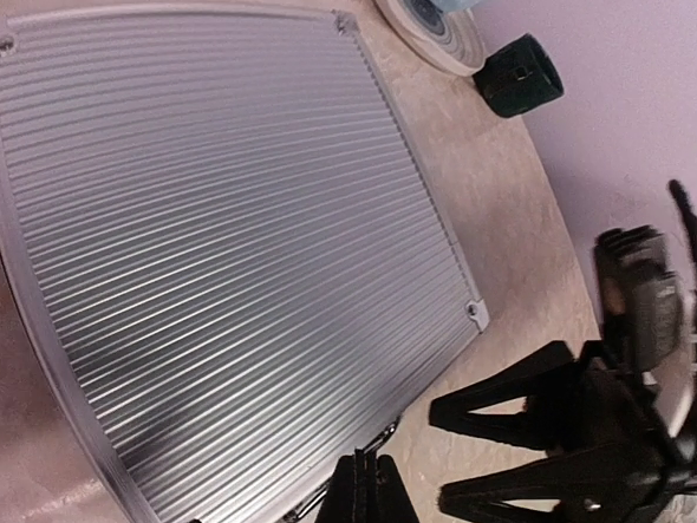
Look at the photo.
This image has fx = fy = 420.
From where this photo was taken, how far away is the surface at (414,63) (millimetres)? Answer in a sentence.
From the viewpoint of this photo, the surface at (414,63) is 381mm away.
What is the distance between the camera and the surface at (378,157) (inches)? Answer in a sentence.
From the lens, the surface at (378,157) is about 8.0in away.
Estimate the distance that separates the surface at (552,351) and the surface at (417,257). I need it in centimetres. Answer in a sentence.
The distance separating the surface at (552,351) and the surface at (417,257) is roughly 8.6cm.
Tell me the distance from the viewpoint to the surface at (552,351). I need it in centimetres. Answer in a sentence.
Relative to the camera, the surface at (552,351) sits at a depth of 19.4cm.
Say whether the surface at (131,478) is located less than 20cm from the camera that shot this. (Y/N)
Y
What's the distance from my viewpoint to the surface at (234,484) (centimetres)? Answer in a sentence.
In camera coordinates, the surface at (234,484) has a depth of 11.6cm.
